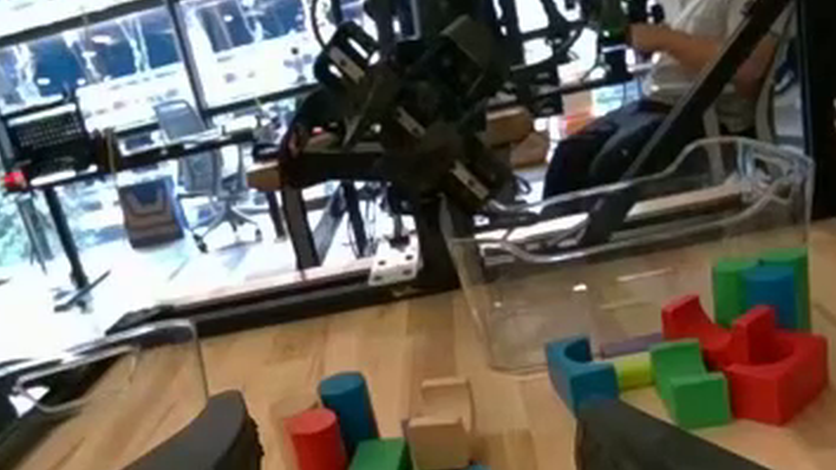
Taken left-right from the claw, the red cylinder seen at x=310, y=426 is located 3.2 centimetres to the left.
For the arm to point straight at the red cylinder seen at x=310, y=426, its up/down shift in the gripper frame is 15.5 centimetres down.
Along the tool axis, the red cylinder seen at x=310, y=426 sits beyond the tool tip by 28.3 centimetres.
